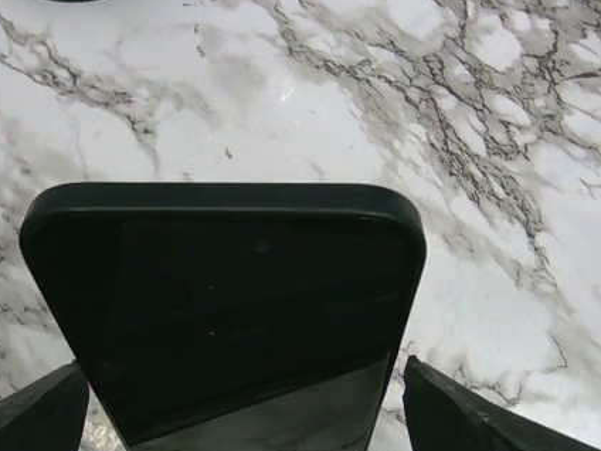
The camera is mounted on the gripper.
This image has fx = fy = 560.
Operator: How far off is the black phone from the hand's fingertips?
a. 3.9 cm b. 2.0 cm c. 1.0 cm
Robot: a. 3.9 cm
